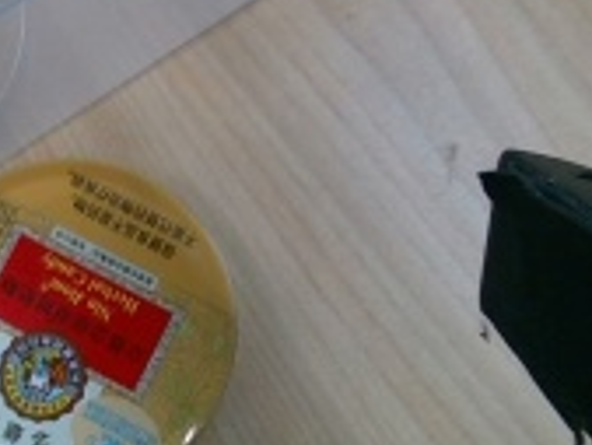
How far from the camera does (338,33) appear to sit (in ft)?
0.635

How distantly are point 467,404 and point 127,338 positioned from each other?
0.271 feet

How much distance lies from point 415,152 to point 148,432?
9.2 centimetres

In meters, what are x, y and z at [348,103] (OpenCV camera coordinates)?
(0.012, -0.030, 0.192)

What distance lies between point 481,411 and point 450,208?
0.047 meters

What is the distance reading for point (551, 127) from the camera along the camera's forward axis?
201 millimetres

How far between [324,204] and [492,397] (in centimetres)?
5.8

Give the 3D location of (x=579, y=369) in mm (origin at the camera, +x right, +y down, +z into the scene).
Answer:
(28, 15, 87)

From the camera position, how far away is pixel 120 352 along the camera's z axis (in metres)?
0.155

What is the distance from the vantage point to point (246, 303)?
18.3cm

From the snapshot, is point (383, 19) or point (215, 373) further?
point (383, 19)

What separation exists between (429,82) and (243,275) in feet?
0.220

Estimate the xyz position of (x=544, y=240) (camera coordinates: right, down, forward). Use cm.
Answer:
(2.6, 0.2, 9.0)

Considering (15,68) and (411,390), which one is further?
(411,390)

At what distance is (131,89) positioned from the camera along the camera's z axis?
0.182 m

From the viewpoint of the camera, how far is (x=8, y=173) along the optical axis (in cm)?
15.3

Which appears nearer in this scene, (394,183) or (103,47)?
(103,47)

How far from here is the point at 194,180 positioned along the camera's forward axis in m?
0.183

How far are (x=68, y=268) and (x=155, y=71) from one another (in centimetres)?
5.7

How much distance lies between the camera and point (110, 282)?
0.510 ft

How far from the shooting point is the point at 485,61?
200 mm
